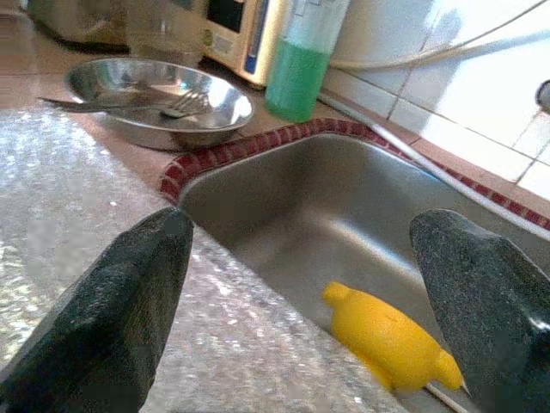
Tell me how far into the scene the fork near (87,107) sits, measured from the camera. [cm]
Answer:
26.7 cm.
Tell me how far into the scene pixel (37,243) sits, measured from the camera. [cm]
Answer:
16.0 cm.
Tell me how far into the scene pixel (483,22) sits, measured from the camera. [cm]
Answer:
41.2 cm.
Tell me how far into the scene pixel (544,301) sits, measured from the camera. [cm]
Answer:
5.9 cm.
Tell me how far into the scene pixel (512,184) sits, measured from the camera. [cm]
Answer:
43.8 cm.
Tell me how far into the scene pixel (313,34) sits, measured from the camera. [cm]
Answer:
35.4 cm.
